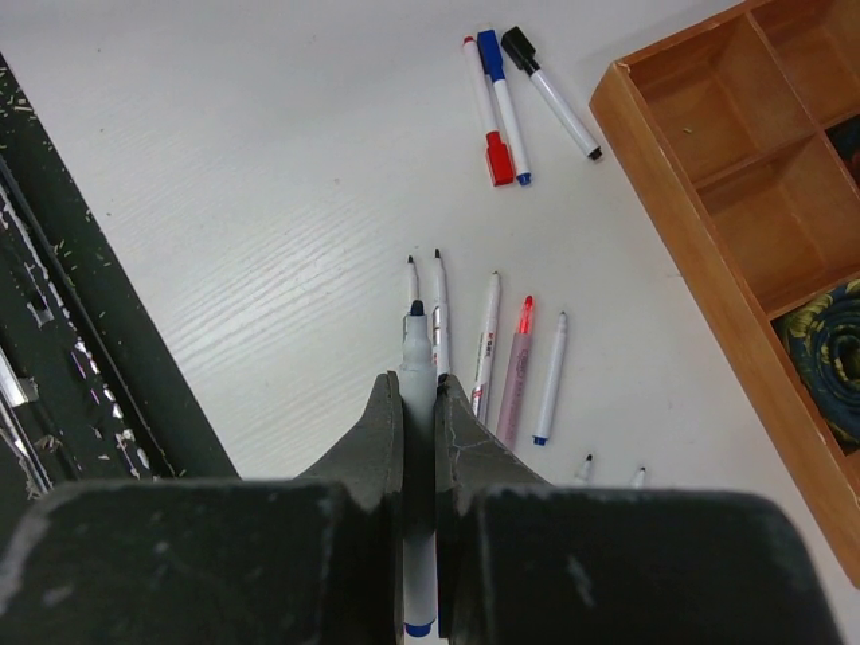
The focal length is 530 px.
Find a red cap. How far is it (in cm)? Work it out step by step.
Position in the image: (500, 164)
Edge pixels: (492, 132), (504, 182)
Size in the image = √((504 − 492)² + (182 − 132)²) = 51 px
True size ≈ 3.5 cm
Depth = focal length × true size / size in the image = 530 × 3.5 / 51 = 36.4 cm
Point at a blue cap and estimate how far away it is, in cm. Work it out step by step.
Position in the image: (491, 54)
Edge pixels: (484, 32), (498, 79)
Size in the image = √((498 − 484)² + (79 − 32)²) = 49 px
True size ≈ 3.4 cm
Depth = focal length × true size / size in the image = 530 × 3.4 / 49 = 36.8 cm
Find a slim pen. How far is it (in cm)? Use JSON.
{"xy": [515, 382], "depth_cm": 32.3}
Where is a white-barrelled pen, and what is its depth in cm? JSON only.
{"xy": [491, 316], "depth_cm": 32.9}
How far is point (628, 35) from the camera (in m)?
0.358
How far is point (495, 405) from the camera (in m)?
0.327
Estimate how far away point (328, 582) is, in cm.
3.2
